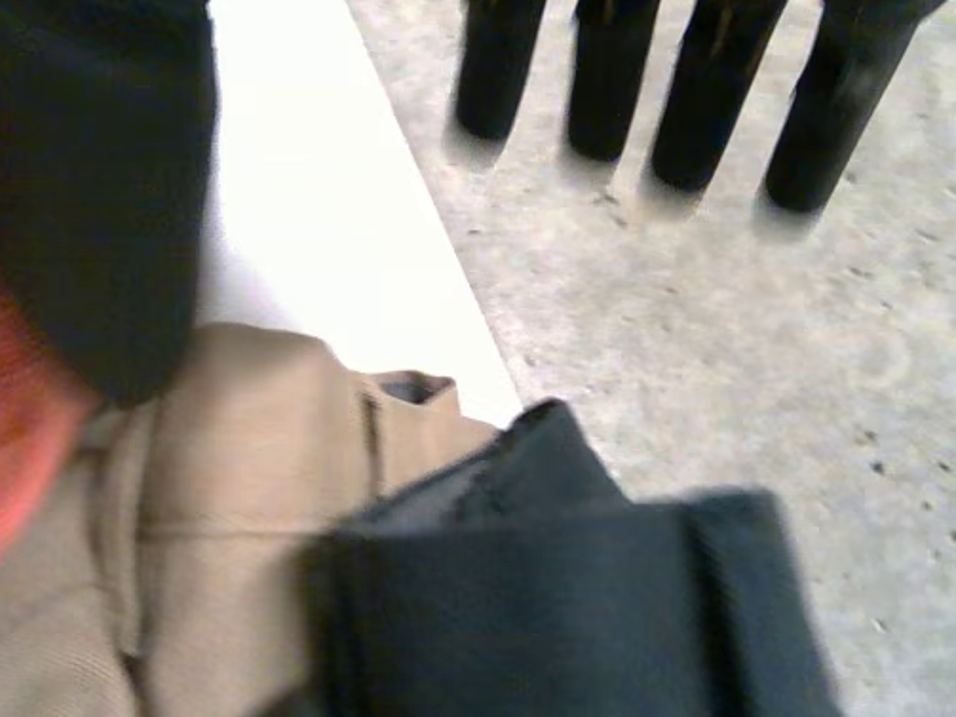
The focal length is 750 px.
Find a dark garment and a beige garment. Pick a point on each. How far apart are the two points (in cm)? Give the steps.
Dark garment: pixel (548, 645), depth ≈ 9.7 cm
Beige garment: pixel (154, 558), depth ≈ 12.6 cm
Gap in the image plane ≈ 6.4 cm
Depth gap = 12.6 - 9.7 = 2.9 cm
Straight-line distance = √(gap in the image plane² + depth gap²) = √(6.4² + 2.9²) = 7.0 cm
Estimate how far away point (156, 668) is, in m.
0.118
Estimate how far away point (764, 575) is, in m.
0.106
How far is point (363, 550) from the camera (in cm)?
10.8
